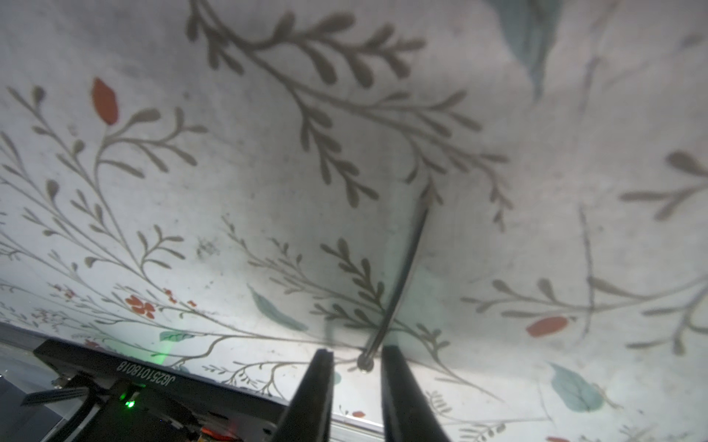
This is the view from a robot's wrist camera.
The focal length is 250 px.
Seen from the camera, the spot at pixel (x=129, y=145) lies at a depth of 6.9 centimetres.
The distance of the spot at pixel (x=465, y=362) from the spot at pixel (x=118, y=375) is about 20.9 centimetres.
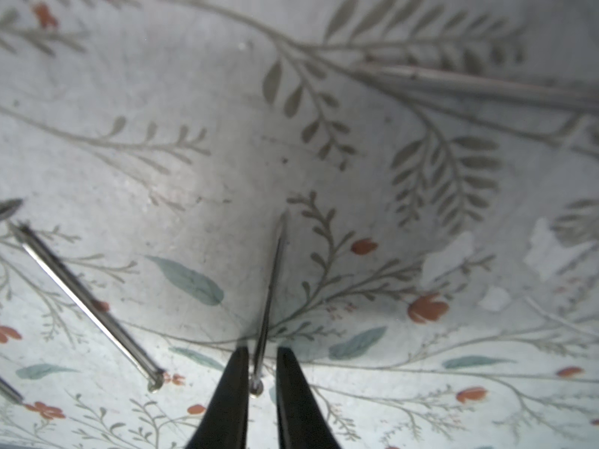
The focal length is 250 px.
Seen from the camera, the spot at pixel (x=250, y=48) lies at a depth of 4.6 centimetres.
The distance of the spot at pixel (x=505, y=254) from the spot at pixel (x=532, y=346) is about 4.5 centimetres.
